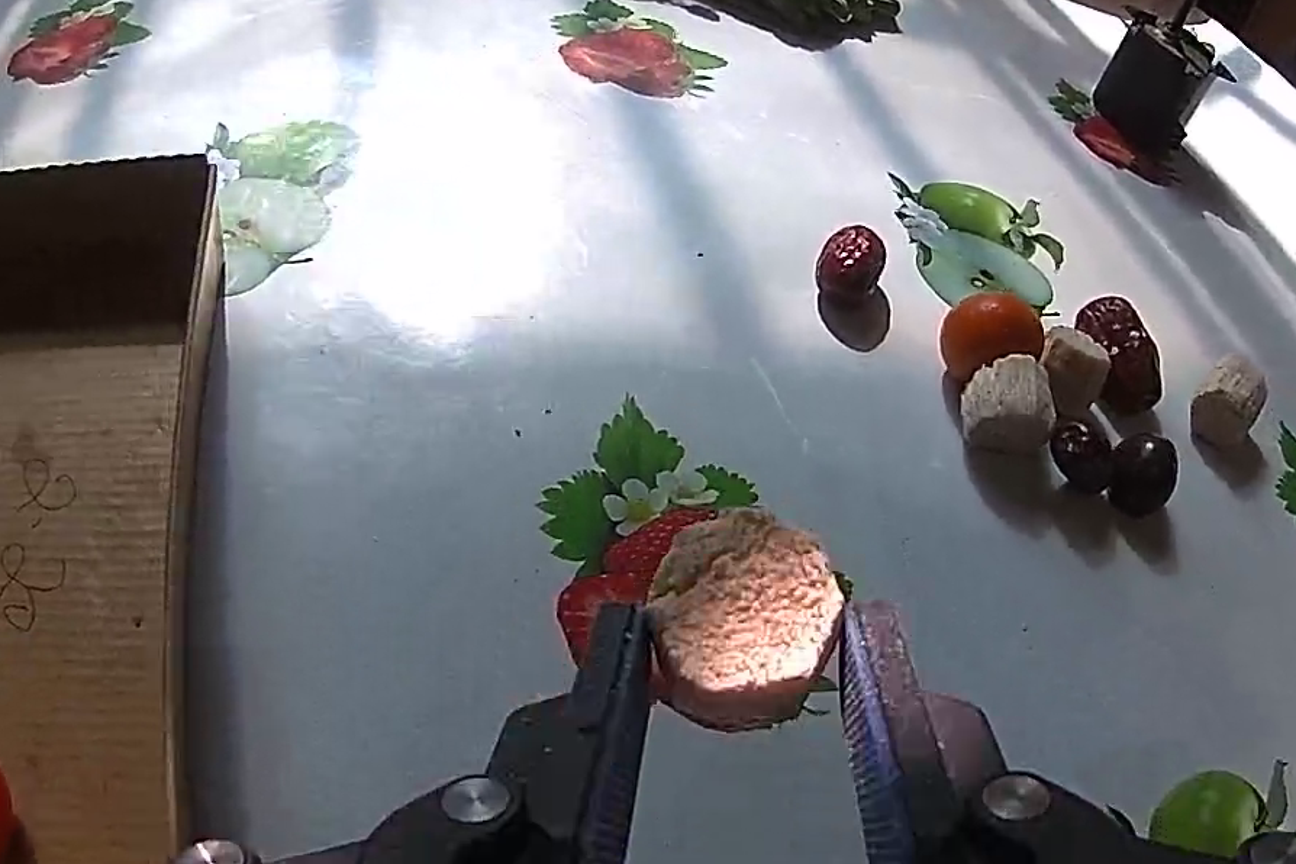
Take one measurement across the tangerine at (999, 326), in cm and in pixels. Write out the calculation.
Actual size ≈ 3.3 cm
Opposite edges: (940, 349), (1037, 312)
Size in the image = √((1037 − 940)² + (349 − 312)²) = 104 px
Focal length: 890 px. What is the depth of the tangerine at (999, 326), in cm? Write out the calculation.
Distance = focal length × actual size / size in the image = 890 × 3.3 / 104 = 28.2 cm
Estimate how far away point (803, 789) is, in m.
0.19
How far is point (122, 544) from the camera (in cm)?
17.6
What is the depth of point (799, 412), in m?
0.26
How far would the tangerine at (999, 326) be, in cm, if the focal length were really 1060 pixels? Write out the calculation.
Distance = focal length × actual size / size in the image = 1060 × 3.3 / 104 = 33.6 cm
